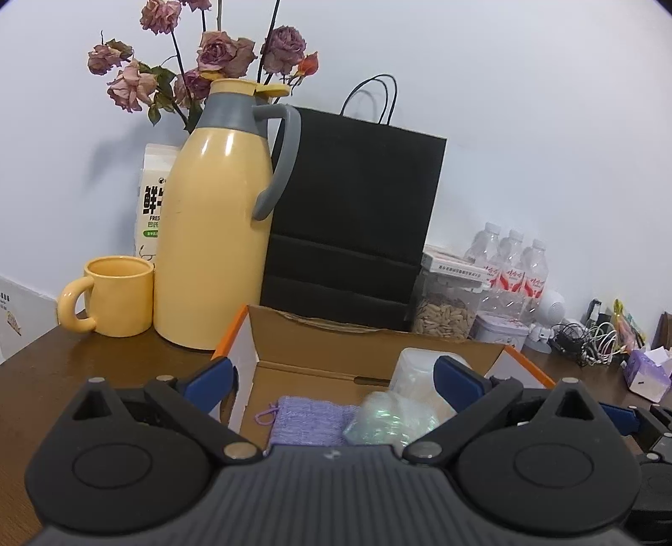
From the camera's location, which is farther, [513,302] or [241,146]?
[513,302]

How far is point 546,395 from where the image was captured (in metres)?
0.078

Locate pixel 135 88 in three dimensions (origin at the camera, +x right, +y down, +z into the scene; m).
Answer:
(-0.256, -0.239, 0.292)

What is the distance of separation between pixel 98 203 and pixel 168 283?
1.412 feet

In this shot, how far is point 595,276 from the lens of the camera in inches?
23.88

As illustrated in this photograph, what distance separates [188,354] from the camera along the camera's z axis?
1.050 ft

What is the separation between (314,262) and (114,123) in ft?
1.773

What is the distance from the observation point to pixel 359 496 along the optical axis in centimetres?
4.5

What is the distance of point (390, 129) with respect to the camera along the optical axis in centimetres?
43.1

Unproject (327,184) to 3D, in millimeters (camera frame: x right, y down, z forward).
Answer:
(-12, -129, 449)

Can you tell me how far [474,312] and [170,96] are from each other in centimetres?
60.1

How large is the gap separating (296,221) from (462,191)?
12.86 inches

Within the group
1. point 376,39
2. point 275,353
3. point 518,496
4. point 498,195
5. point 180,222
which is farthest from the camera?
point 498,195

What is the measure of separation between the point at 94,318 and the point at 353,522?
1.248 ft

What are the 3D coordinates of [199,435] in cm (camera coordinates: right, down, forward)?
(-3.2, 3.8, 6.2)

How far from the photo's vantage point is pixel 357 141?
17.22 inches

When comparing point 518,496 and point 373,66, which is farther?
point 373,66

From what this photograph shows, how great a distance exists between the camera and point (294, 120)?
28.9cm

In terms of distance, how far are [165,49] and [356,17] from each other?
39.6 centimetres

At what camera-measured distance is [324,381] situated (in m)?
0.331

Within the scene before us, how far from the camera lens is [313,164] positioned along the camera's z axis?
1.455ft

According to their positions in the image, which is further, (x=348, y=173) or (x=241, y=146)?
(x=348, y=173)

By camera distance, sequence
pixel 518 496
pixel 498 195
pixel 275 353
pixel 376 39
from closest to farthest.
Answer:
pixel 518 496 → pixel 275 353 → pixel 376 39 → pixel 498 195
